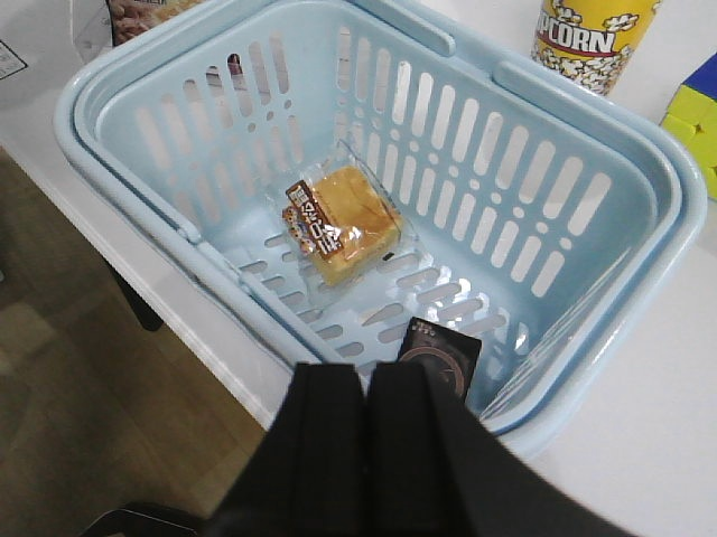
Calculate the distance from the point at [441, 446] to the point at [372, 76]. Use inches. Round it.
14
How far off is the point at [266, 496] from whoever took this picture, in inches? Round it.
3
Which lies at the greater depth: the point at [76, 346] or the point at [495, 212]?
point at [76, 346]
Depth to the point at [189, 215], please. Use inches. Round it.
17
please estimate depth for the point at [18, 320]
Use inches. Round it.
51
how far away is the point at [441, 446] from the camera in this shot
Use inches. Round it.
3
